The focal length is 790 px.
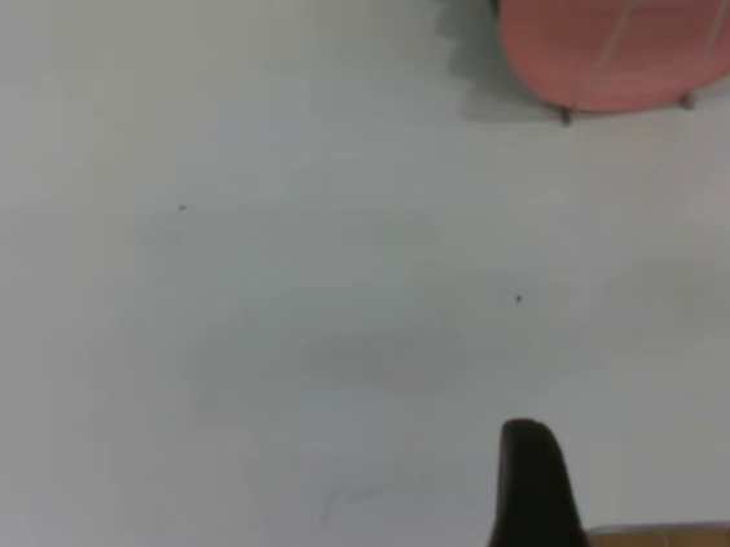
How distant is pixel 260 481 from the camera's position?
0.447 metres

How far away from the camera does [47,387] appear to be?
0.479 metres

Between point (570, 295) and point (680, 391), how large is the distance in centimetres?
8.5

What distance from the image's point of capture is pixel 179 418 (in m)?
0.467

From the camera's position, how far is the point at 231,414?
46.7 cm

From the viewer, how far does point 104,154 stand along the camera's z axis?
554 millimetres

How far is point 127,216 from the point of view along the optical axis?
0.531 metres

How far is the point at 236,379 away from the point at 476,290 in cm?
15.8

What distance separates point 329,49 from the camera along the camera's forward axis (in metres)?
0.588

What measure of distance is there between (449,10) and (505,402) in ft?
0.998

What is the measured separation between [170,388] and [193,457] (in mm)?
46

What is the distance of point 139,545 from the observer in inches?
16.90

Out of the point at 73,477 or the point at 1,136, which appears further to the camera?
the point at 1,136

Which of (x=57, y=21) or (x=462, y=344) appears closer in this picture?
(x=462, y=344)

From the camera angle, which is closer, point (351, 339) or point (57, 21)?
point (351, 339)

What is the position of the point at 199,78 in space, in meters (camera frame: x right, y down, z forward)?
(-0.118, -0.140, 0.581)

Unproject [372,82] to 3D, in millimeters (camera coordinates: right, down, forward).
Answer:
(5, -137, 571)

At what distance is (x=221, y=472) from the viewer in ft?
1.477

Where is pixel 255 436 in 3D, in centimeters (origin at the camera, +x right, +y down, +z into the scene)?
(-6.3, 9.5, 46.1)

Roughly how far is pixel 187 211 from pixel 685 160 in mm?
333

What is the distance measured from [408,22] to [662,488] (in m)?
0.370
